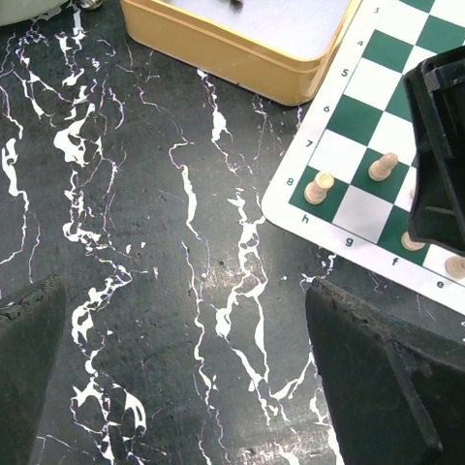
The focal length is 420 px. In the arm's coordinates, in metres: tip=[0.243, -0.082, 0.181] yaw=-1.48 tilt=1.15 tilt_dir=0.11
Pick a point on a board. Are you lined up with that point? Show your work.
Board: at (356, 126)
Going straight down, the gripper lands at: (193, 321)
Offset right in the image ≈ 0.135 m
Offset up in the image ≈ 0.158 m
Image right, in the arm's axes = (cos(yaw), sin(yaw)) = (cos(-1.48), sin(-1.48)) = (0.091, -0.996)
Image up, in the arm's axes = (-sin(yaw), cos(yaw)) = (0.996, 0.091)
Move = offset right × image right + offset up × image up = 0.135 × (0.091, -0.996) + 0.158 × (0.996, 0.091) = (0.170, -0.120) m
New position = tip + move = (0.243, -0.082) + (0.170, -0.120) = (0.413, -0.202) m
Length of the move = √(0.170² + (-0.120)²) = 0.208 m
Lined up (within 0.02 m)? 0.208 ≥ 0.02, so no
